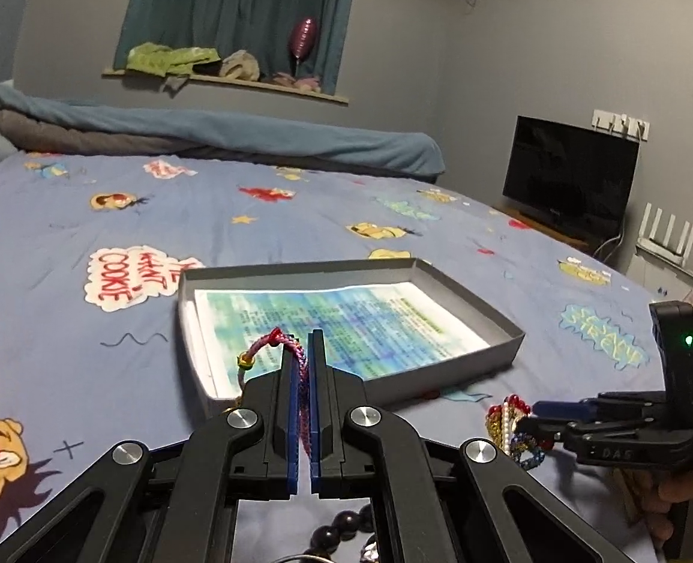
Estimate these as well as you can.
> Using depth, how far is point (20, 164) from point (465, 96)? Use centimetres. Write numbers in words.
two hundred fifty-one centimetres
> Say which is nearer to the lens: point (165, 339) or point (482, 460).
point (482, 460)
> please estimate depth for point (203, 254)
Use centimetres. Write numbers in words.
forty-six centimetres
> What's the depth to point (150, 67)? Use centimetres. Write numbers in words.
one hundred sixty-eight centimetres
> Tell me how far it is between point (482, 460) and point (429, 59). Use centimetres. Write numbers in words.
two hundred ninety-nine centimetres
> Pick the farther one: point (20, 164) or point (465, 96).
point (465, 96)
